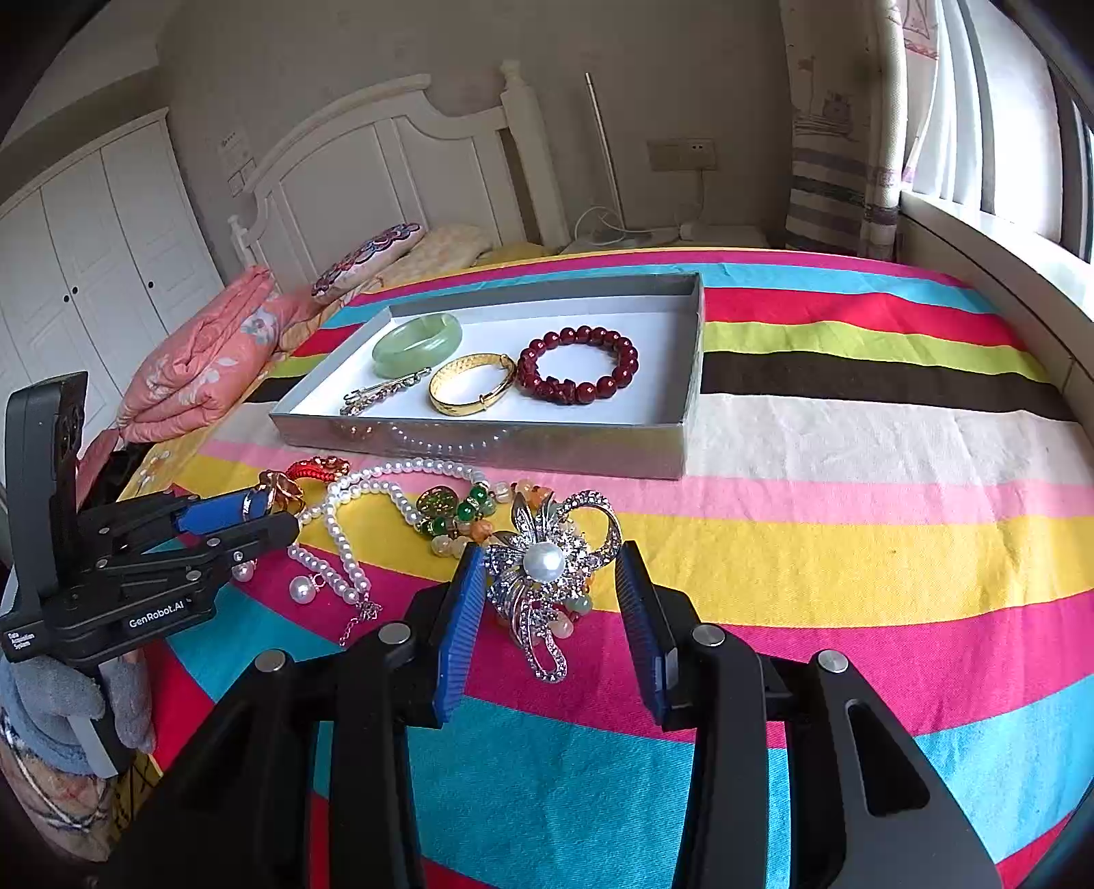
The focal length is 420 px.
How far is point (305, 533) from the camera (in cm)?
21.0
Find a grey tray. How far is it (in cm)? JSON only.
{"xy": [478, 448], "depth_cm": 20.4}
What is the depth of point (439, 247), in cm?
101.0
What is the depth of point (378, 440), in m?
0.23
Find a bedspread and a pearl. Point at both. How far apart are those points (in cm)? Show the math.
Bedspread: pixel (855, 548), depth ≈ 13.0 cm
Pearl: pixel (547, 568), depth ≈ 11.7 cm
Gap in the image plane ≈ 11.9 cm
Depth gap = 13.0 - 11.7 = 1.3 cm
Total distance = √(gap in the image plane² + depth gap²) = √(11.9² + 1.3²) = 12.0 cm
